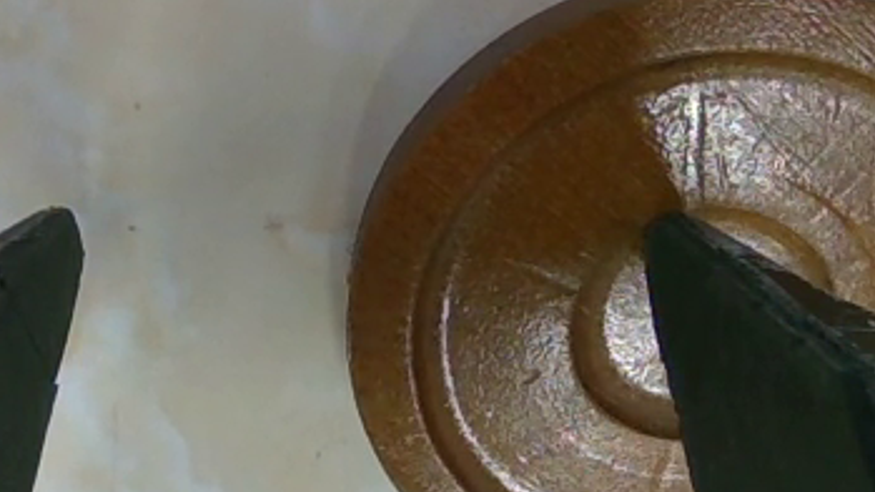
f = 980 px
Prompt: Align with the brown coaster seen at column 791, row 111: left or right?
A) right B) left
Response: A

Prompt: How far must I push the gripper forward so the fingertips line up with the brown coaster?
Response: 8 millimeters

